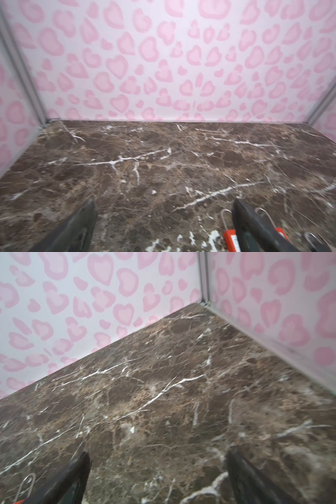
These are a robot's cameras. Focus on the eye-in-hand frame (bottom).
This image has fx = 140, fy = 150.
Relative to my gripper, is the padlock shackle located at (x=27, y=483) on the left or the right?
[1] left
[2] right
[1]
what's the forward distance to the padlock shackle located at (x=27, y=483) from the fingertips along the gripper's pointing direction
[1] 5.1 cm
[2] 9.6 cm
[2]
